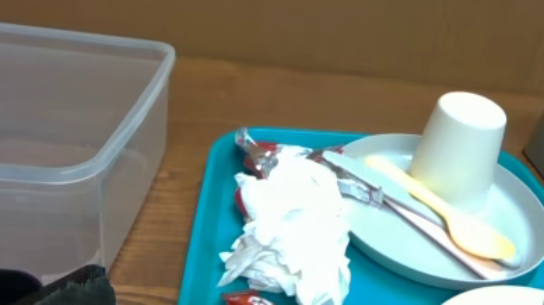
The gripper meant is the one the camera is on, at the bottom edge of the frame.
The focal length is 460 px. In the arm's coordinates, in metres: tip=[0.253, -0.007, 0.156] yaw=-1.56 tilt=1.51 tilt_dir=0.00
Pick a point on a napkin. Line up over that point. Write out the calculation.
Napkin: at (290, 246)
Spot straight below the gripper: below the picture
Gap right in the picture ~ -0.004 m
Gap up in the picture ~ 0.138 m
Picture right, in the arm's axes = (cos(yaw), sin(yaw)) = (cos(-1.56), sin(-1.56)) = (0.011, -1.000)
Picture up, in the arm's axes = (-sin(yaw), cos(yaw)) = (1.000, 0.011)
Move = gap right * picture right + gap up * picture up = -0.004 * (0.011, -1.000) + 0.138 * (1.000, 0.011) = (0.138, 0.006) m
Goal = tip + move = (0.253, -0.007) + (0.138, 0.006) = (0.391, -0.001) m
Distance to move = sqrt(0.138**2 + 0.006**2) = 0.138 m
Lined up already (within 0.02 m)? 0.138 >= 0.02, so no
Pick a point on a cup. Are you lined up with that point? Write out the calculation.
Cup: at (460, 143)
Spot straight below the gripper: below the picture
Gap right in the picture ~ 0.122 m
Gap up in the picture ~ 0.246 m
Picture right, in the arm's axes = (cos(yaw), sin(yaw)) = (cos(-1.56), sin(-1.56)) = (0.011, -1.000)
Picture up, in the arm's axes = (-sin(yaw), cos(yaw)) = (1.000, 0.011)
Move = gap right * picture right + gap up * picture up = 0.122 * (0.011, -1.000) + 0.246 * (1.000, 0.011) = (0.247, -0.119) m
Goal = tip + move = (0.253, -0.007) + (0.247, -0.119) = (0.500, -0.126) m
Distance to move = sqrt(0.247**2 + (-0.119)**2) = 0.274 m
Lined up (within 0.02 m)? 0.274 >= 0.02, so no
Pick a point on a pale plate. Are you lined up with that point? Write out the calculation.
Pale plate: at (395, 245)
Spot straight below the gripper: below the picture
Gap right in the picture ~ 0.074 m
Gap up in the picture ~ 0.185 m
Picture right, in the arm's axes = (cos(yaw), sin(yaw)) = (cos(-1.56), sin(-1.56)) = (0.011, -1.000)
Picture up, in the arm's axes = (-sin(yaw), cos(yaw)) = (1.000, 0.011)
Move = gap right * picture right + gap up * picture up = 0.074 * (0.011, -1.000) + 0.185 * (1.000, 0.011) = (0.186, -0.072) m
Goal = tip + move = (0.253, -0.007) + (0.186, -0.072) = (0.439, -0.079) m
Distance to move = sqrt(0.186**2 + (-0.072)**2) = 0.199 m
Lined up (within 0.02 m)? 0.199 >= 0.02, so no
